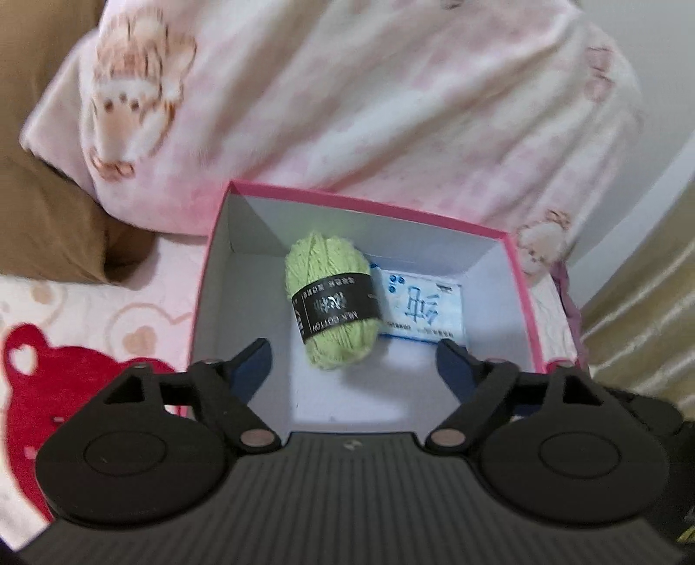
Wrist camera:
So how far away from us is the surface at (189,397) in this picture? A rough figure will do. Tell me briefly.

In camera coordinates, the surface at (189,397) has a depth of 9 centimeters.

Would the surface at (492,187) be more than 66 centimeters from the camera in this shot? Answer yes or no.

No

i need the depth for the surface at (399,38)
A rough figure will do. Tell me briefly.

The z-distance from the camera to the surface at (399,38) is 20 centimeters.

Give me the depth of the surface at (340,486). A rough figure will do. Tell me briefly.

Along the camera's viewing axis, the surface at (340,486) is 5 centimeters out.

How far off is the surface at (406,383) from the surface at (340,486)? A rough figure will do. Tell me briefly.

The estimated distance from the surface at (406,383) to the surface at (340,486) is 28 centimeters.

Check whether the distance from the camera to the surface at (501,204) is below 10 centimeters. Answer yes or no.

No

